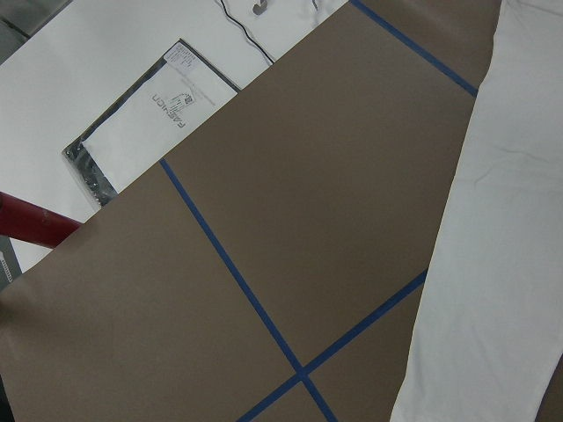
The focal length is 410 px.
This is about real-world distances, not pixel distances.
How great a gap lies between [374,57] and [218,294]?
0.41 m

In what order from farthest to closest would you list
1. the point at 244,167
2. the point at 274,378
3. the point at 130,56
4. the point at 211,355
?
the point at 130,56 → the point at 244,167 → the point at 211,355 → the point at 274,378

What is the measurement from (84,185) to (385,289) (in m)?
0.66

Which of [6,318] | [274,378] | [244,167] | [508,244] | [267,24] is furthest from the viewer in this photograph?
[267,24]

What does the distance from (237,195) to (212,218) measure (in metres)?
0.05

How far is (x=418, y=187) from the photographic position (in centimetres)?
52.5

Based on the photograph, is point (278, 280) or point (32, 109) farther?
point (32, 109)

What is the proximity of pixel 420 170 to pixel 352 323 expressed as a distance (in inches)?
8.50

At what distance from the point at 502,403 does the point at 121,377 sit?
47.8 centimetres

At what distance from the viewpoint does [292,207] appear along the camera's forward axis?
1.875 ft

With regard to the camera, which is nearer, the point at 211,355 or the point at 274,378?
the point at 274,378

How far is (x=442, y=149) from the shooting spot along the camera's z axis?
53.1cm

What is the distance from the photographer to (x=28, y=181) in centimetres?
90.2

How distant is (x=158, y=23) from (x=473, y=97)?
0.72 meters

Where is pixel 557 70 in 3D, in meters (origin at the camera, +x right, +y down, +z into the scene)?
(0.349, -0.181, 0.516)

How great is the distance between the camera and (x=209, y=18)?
88.4 cm

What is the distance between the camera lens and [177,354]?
1.826 ft

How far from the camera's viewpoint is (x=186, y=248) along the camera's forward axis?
1.982 feet

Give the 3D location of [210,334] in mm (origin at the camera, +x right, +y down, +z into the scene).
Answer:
(-96, 163, 551)

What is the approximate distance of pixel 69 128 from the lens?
0.91 metres

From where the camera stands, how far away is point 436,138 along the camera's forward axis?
538 mm

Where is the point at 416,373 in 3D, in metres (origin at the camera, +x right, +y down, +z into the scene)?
(0.152, 0.180, 0.461)

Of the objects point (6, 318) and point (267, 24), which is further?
point (267, 24)
